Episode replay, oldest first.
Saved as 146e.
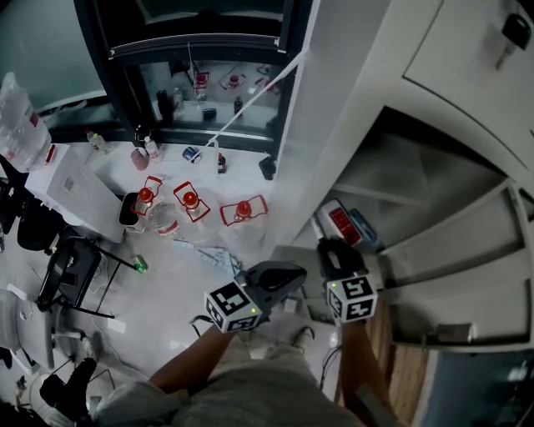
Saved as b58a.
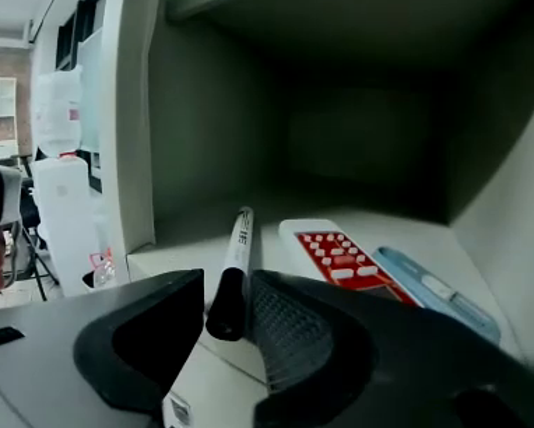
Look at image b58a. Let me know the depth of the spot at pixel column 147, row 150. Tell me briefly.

About 5.4 inches.

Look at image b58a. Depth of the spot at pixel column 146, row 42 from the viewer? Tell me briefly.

Somewhere near 3.9 inches.

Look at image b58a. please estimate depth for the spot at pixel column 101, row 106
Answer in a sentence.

That's 4.2 inches.

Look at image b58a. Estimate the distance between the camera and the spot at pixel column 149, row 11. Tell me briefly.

About 3.5 inches from the camera.

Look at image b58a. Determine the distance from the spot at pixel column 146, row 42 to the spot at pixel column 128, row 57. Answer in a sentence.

I get 0.8 inches.

